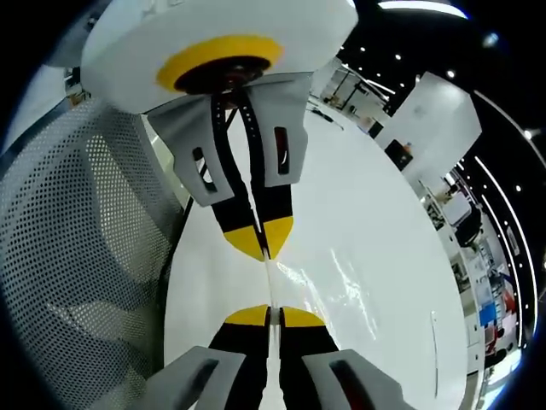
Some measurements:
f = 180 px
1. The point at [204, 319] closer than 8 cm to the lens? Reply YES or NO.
NO
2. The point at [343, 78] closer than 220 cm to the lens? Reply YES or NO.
NO
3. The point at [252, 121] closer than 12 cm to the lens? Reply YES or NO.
YES
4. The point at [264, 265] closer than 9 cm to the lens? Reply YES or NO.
NO
